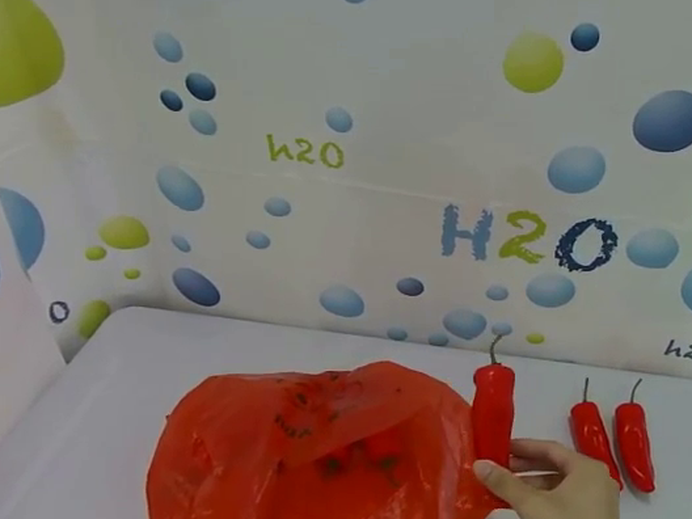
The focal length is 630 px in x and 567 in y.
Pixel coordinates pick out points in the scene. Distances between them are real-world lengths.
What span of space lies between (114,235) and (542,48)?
22.58 inches

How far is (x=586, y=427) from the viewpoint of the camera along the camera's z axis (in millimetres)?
687

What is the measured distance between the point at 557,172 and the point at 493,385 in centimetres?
25.1

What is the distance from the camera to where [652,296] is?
2.301 feet

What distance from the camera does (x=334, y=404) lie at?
24.63 inches

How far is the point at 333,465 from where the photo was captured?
65.2cm

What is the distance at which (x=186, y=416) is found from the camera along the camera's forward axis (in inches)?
24.70

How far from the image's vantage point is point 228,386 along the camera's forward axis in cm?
63.2

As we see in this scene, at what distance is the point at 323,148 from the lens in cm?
66.1

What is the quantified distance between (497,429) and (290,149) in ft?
1.217

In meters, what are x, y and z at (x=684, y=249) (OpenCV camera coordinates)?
(0.374, -0.014, 0.641)

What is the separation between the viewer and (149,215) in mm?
809

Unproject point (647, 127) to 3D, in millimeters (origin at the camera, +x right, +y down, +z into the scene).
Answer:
(281, -140, 551)

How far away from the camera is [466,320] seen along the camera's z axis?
0.802 meters

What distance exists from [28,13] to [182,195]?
0.221m

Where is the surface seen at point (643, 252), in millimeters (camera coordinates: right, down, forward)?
(333, -10, 659)
